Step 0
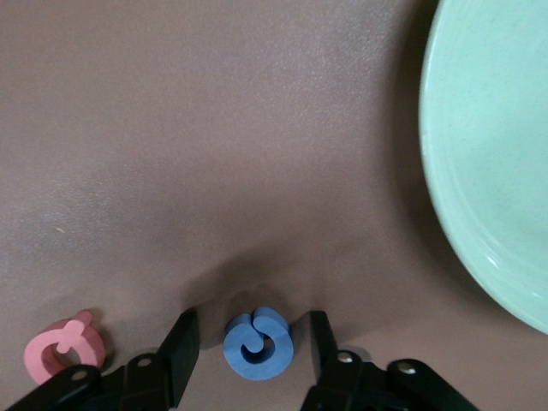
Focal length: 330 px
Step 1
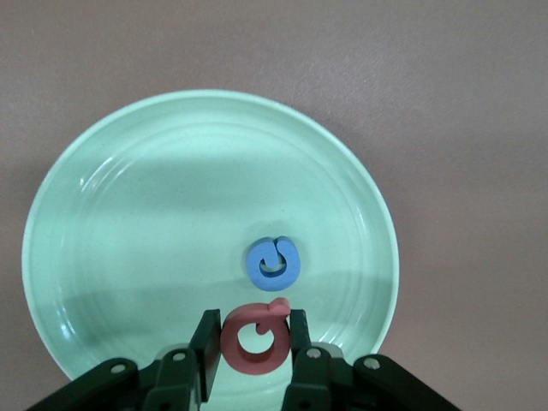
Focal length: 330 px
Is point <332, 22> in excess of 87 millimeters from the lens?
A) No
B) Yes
B
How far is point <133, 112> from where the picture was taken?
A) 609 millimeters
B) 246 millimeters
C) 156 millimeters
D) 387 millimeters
C
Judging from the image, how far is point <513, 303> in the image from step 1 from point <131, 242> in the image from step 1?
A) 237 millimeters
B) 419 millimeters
A
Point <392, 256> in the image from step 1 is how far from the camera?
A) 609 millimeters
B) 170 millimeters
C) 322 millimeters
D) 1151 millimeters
B
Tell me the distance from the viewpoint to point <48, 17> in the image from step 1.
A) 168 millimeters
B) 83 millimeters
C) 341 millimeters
A
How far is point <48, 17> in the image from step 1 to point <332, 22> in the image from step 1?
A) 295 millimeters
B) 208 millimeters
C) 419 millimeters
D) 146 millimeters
D
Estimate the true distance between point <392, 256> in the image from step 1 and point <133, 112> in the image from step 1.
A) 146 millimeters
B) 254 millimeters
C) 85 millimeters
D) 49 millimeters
A
